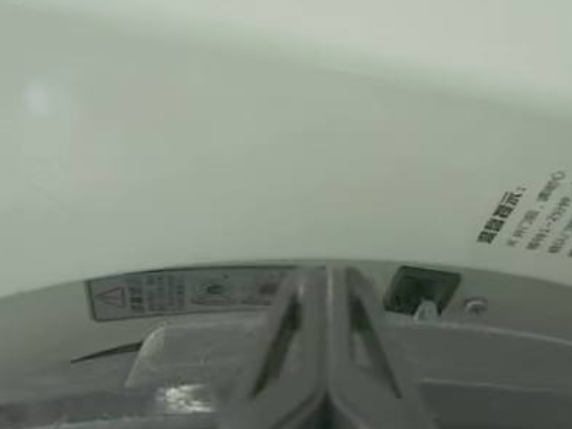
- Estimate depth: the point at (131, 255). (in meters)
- Around 0.164 m.
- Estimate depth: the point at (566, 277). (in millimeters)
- Around 160 mm.
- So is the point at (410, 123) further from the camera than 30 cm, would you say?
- Nope.
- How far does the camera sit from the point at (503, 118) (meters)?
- Around 0.137 m.
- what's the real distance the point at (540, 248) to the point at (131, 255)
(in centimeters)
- Around 9.1 cm.
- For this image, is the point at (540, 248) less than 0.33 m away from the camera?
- Yep.
